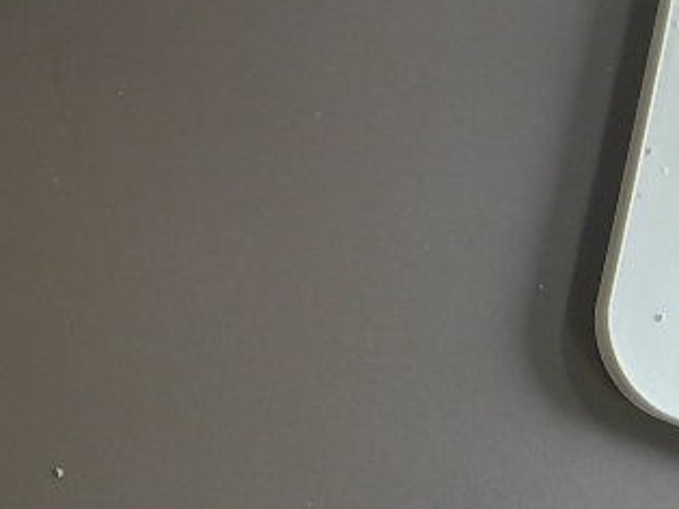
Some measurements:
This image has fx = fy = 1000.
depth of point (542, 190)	402 mm
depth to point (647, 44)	440 mm
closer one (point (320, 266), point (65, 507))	point (65, 507)
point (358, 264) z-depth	363 mm
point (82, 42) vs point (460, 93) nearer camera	point (82, 42)
